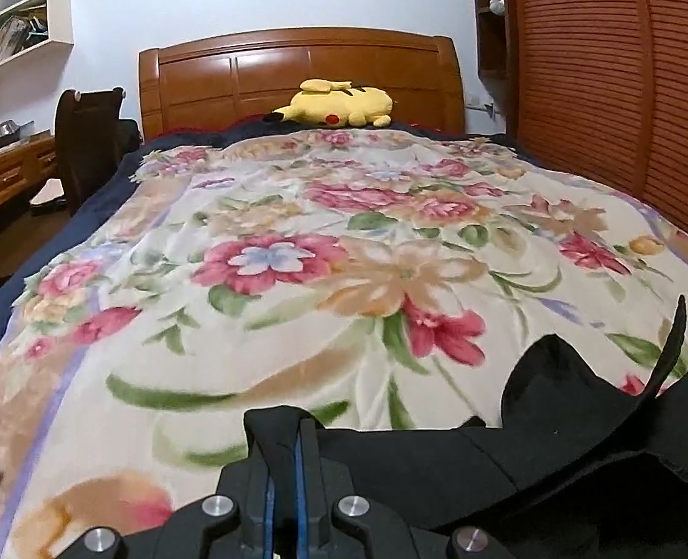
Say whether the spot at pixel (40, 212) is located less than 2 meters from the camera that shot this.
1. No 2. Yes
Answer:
2.
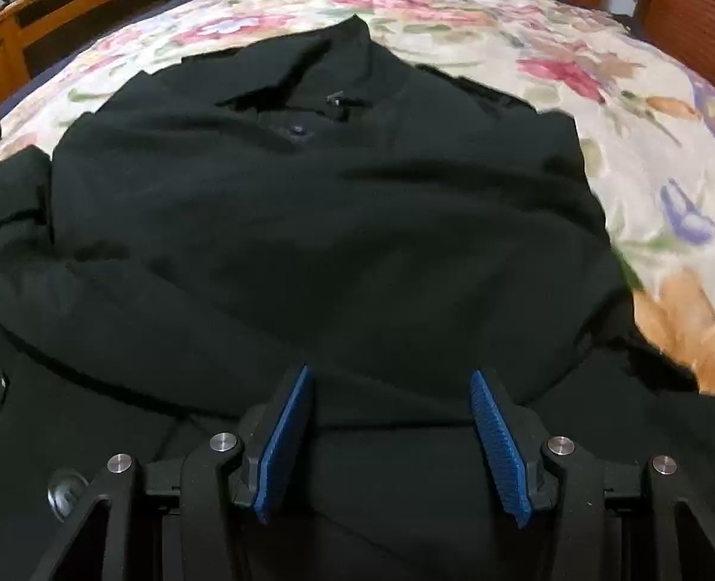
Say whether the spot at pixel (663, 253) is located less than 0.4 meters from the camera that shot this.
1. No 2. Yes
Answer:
2.
